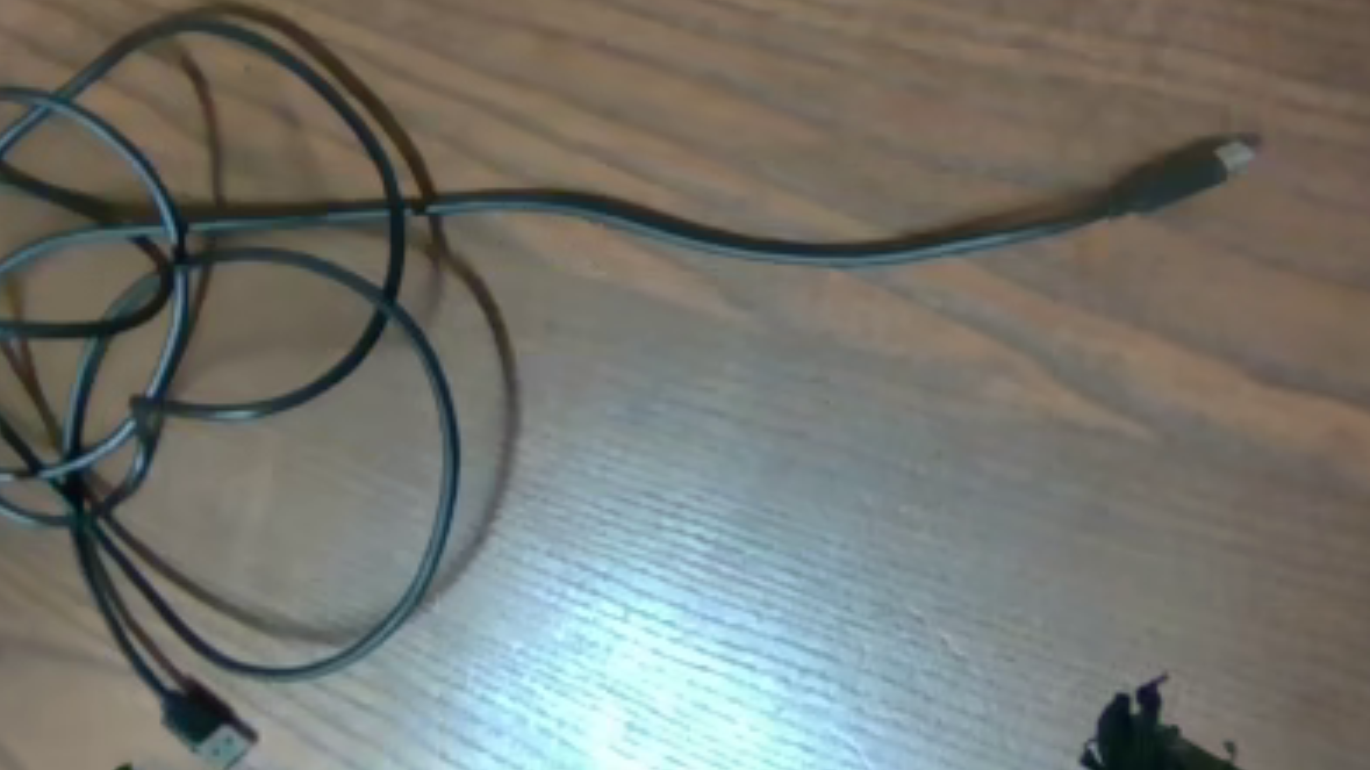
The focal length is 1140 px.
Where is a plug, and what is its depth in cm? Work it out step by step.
Location: (207, 729)
Opposite edges: (172, 691), (239, 758)
Size in pixels = √((239 − 172)² + (758 − 691)²) = 95 px
Actual size ≈ 3.4 cm
Depth = focal length × actual size / size in pixels = 1140 × 3.4 / 95 = 40.8 cm
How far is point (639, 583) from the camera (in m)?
0.331
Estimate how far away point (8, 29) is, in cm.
39.3
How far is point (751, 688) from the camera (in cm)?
32.2
